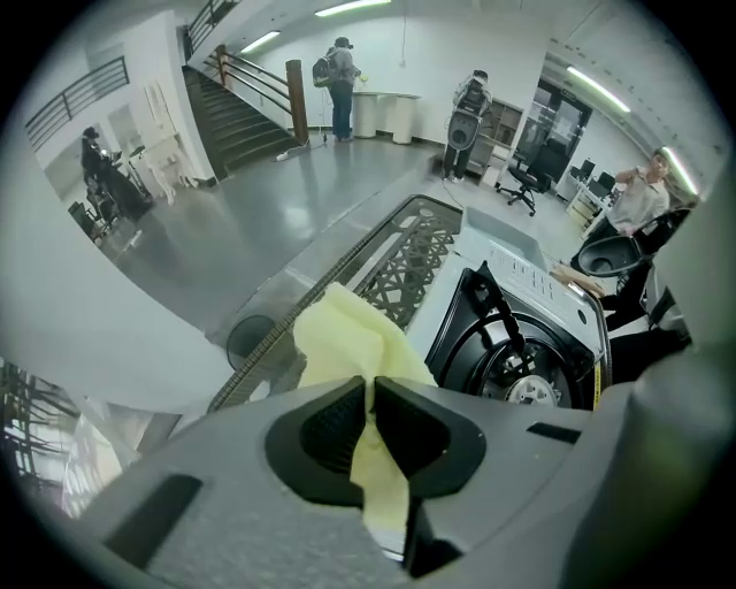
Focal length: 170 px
Input: Tell me the distance from the viewpoint to the spot at pixel (362, 181). Roughly is fine.
Output: 1.5 m
Input: Find the distance between the spot at pixel (244, 190) and the camera. Roughly is fine.
Output: 1.4 m
Input: Depth of the spot at pixel (268, 220) from the viewer? Roughly is fine.
Output: 1.2 m
Input: Camera distance of the spot at pixel (450, 196)? Roughly is fine.
Output: 1.9 m
Input: In this picture, how far from the camera is the spot at pixel (289, 358)? Roughly is fine.
Output: 0.2 m
Input: Find the distance between the spot at pixel (244, 190) and the spot at pixel (268, 220). Roughly is fine.
Output: 0.7 m
Input: Where along the depth axis is the spot at pixel (285, 377), counting from the camera? Roughly is fine.
Output: 0.2 m
